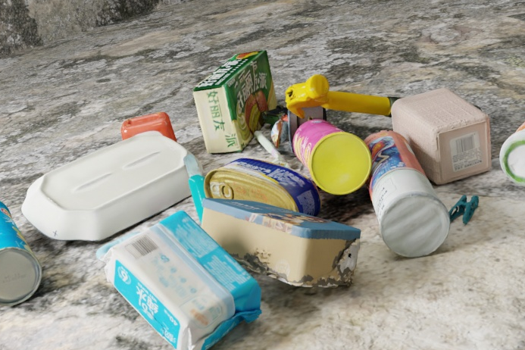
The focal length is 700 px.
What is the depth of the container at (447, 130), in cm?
89.0
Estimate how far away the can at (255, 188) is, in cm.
83.5
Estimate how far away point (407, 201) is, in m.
0.759
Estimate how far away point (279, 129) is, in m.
1.067
